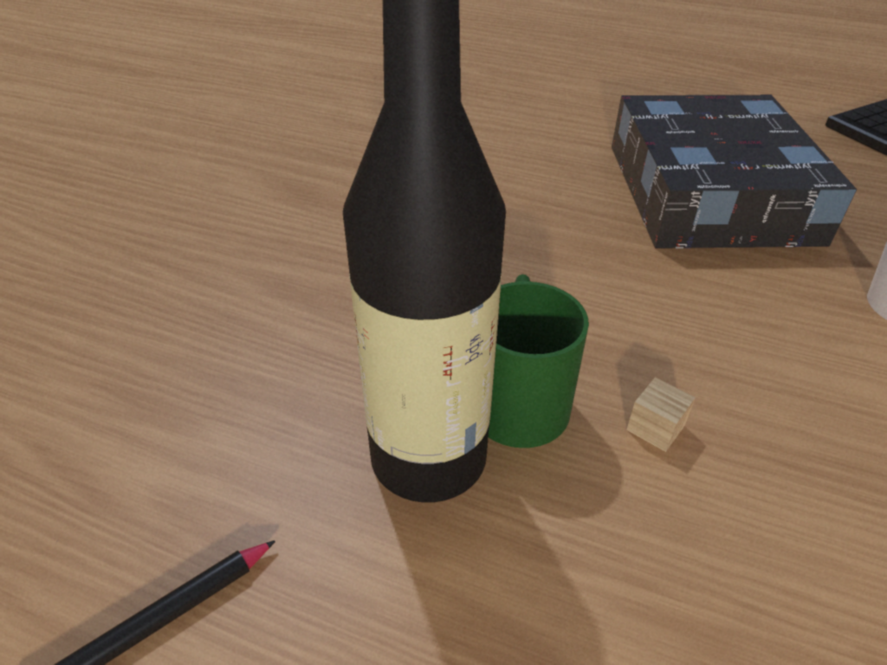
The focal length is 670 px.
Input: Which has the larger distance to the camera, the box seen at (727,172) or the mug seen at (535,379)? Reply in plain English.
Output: When the box seen at (727,172) and the mug seen at (535,379) are compared by camera distance, the farther is the box.
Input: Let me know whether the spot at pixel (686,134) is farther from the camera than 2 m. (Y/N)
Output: N
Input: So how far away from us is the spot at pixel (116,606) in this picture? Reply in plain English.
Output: In camera coordinates, the spot at pixel (116,606) has a depth of 0.365 m.
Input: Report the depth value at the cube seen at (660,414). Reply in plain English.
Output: The cube seen at (660,414) lies at roughly 0.428 m from the camera.
